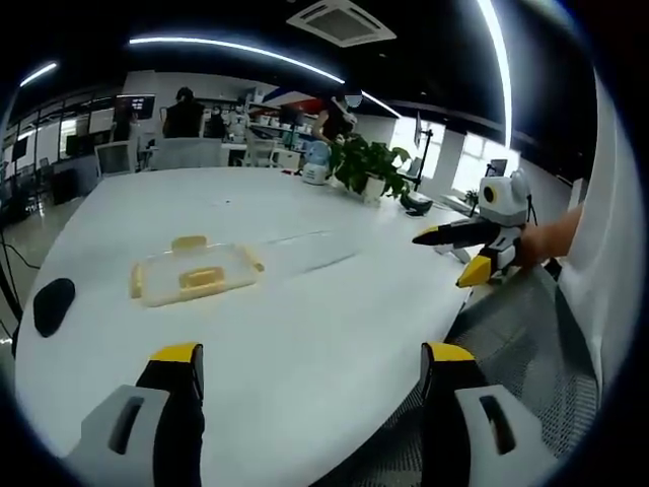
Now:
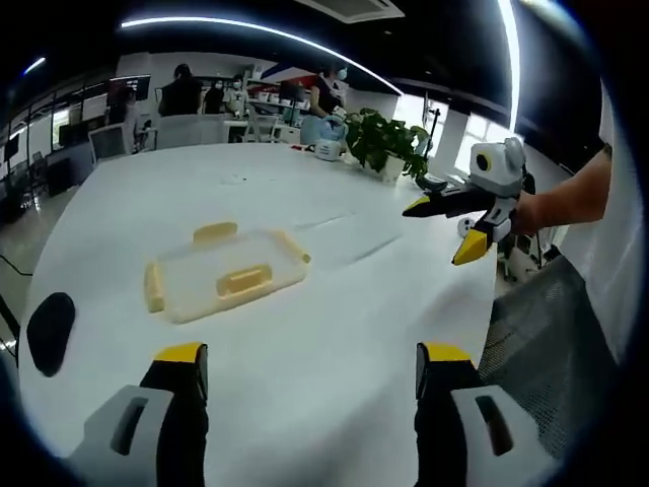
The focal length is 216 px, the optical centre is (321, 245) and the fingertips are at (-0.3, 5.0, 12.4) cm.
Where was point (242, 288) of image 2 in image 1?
[198, 284]
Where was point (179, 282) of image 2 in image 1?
[156, 279]
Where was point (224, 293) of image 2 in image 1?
[184, 287]
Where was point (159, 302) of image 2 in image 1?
[138, 291]
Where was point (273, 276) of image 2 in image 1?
[225, 277]
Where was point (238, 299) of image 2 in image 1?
[196, 293]
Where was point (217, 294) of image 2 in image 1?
[179, 287]
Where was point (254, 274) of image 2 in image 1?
[207, 273]
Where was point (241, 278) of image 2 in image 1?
[197, 276]
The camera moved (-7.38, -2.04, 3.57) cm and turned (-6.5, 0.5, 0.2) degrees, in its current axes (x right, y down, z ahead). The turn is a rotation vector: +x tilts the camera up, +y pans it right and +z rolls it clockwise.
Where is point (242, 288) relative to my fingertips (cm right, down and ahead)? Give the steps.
In image 1: (198, 284)
Lens distortion: too large to triangulate
Depth ≈ 19.6 cm
Right of the camera ≈ -7.6 cm
Down from the camera ≈ 4.2 cm
From the fingertips = (right, down, depth) - fingertips = (-7.6, 4.2, 19.6) - (-0.3, 5.0, 12.4) = (-7.3, -0.8, 7.2) cm
If I closed now, would that point be between the fingertips? no
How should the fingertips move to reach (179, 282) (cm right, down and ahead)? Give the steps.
In image 1: (156, 279)
Lens distortion: too large to triangulate
Depth ≈ 20.0 cm
Right of the camera ≈ -15.8 cm
Down from the camera ≈ 4.1 cm
From the fingertips = (right, down, depth) - fingertips = (-15.8, 4.1, 20.0) - (-0.3, 5.0, 12.4) = (-15.5, -0.9, 7.6) cm
If I closed now, would that point be between the fingertips? no
